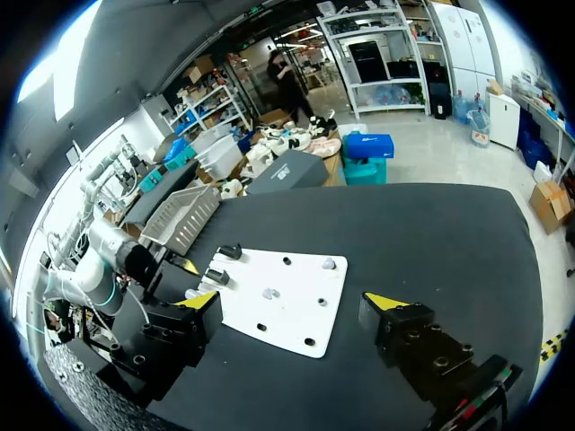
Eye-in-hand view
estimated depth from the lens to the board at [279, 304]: 10.9 in
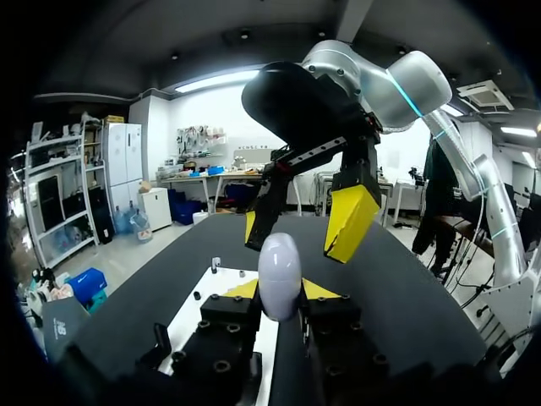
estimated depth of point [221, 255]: 16.2 in
